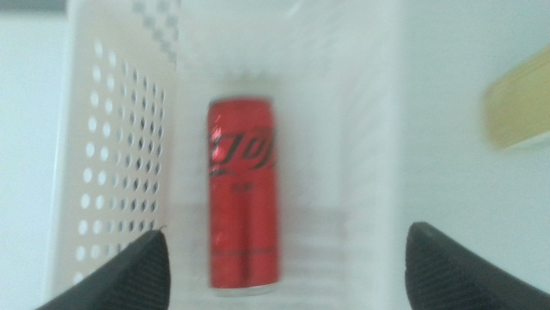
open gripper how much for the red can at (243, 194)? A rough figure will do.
5 centimetres.

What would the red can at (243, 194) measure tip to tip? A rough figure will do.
13 centimetres.

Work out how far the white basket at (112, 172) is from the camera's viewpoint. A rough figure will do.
23 centimetres.

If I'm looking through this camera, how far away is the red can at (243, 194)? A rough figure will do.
26 centimetres.

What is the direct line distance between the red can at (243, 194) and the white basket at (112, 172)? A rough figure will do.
8 centimetres.

